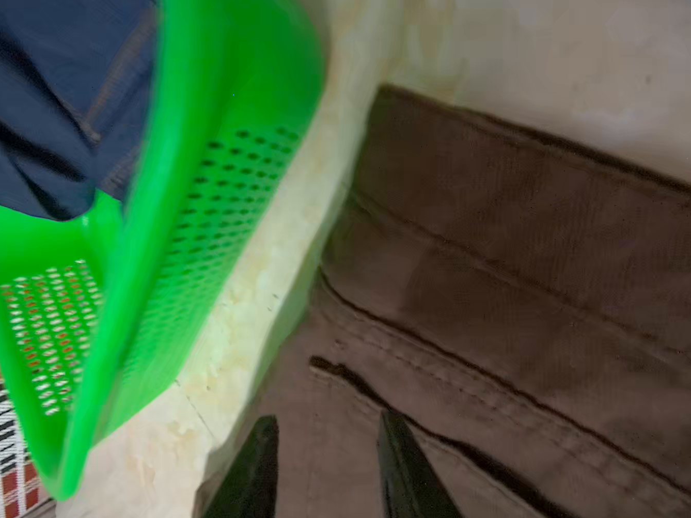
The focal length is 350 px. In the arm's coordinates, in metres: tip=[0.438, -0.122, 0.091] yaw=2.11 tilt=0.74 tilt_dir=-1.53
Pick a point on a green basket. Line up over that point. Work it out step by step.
Green basket: at (154, 274)
Where the gripper would land: (427, 356)
Gap right in the image ≈ -0.068 m
Gap up in the image ≈ 0.037 m
Image right, in the arm's axes = (cos(yaw), sin(yaw)) = (cos(2.11), sin(2.11)) = (-0.513, 0.858)
Image up, in the arm's axes = (-sin(yaw), cos(yaw)) = (-0.858, -0.513)
Move = gap right × image right + gap up × image up = -0.068 × (-0.513, 0.858) + 0.037 × (-0.858, -0.513) = (0.003, -0.077) m
Target = tip + move = (0.438, -0.122) + (0.003, -0.077) = (0.441, -0.199) m
Length of the move = √(0.003² + (-0.077)²) = 0.077 m
Lined up before the move (within 0.02 m)? 0.077 ≥ 0.02, so no
